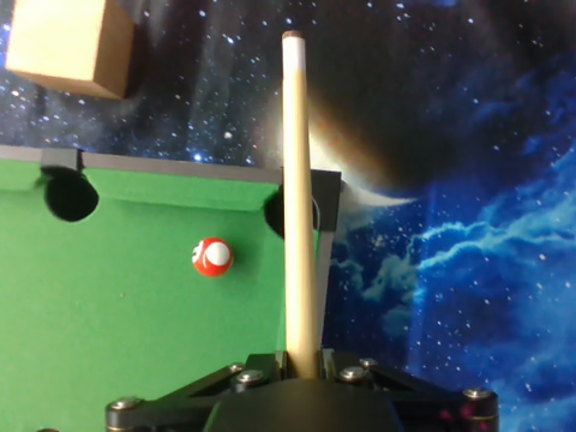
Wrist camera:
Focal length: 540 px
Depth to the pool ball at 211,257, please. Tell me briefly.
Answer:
The distance between the lens and the pool ball at 211,257 is 33.7 centimetres.
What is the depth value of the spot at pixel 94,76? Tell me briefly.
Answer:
The distance between the lens and the spot at pixel 94,76 is 36.3 centimetres.
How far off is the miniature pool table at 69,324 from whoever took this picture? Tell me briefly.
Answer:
In this image, the depth of the miniature pool table at 69,324 is roughly 36.2 centimetres.
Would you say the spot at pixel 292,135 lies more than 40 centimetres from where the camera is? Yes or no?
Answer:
No.
